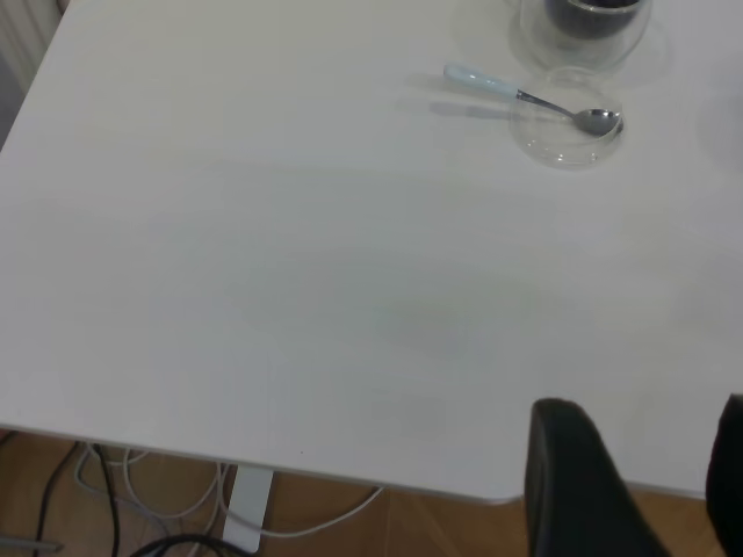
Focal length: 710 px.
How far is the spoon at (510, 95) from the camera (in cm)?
57.0
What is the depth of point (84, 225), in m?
0.526
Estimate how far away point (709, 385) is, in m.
0.486
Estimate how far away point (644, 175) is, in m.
0.554
